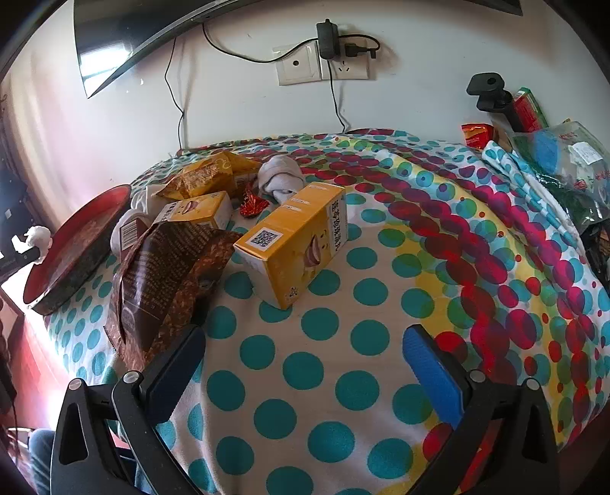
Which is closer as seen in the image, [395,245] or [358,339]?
[358,339]

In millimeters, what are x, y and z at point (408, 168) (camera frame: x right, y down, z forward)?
(133, -116, 264)

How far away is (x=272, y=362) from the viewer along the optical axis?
0.429 feet

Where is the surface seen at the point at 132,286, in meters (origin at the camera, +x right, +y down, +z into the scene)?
(-0.105, 0.017, 0.114)

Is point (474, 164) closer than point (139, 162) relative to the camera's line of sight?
Yes

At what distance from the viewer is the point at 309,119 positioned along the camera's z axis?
0.409 m

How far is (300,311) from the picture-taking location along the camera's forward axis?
0.156 meters

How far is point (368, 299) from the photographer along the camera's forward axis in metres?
0.154

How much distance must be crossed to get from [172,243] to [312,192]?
103 mm

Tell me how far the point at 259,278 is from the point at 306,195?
0.067m

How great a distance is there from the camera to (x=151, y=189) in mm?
262

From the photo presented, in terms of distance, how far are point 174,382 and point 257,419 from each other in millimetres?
58

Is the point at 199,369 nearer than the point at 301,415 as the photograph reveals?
No

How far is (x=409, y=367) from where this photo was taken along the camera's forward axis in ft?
0.378

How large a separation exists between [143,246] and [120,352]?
7.7 cm

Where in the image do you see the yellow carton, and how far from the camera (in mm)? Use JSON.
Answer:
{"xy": [293, 244], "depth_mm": 137}

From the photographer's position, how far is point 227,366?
13.0 cm

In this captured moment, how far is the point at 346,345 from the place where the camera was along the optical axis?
0.435 ft
